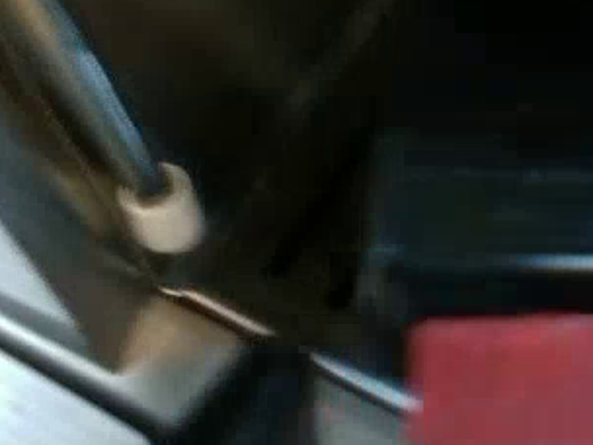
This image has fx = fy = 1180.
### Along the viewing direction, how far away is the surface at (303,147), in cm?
27.6 centimetres

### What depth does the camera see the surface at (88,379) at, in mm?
259 millimetres

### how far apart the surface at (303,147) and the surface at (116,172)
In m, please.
0.063 metres

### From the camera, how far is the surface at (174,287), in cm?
25.9 centimetres

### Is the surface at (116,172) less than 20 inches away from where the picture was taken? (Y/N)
Y

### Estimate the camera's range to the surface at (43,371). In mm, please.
264 millimetres

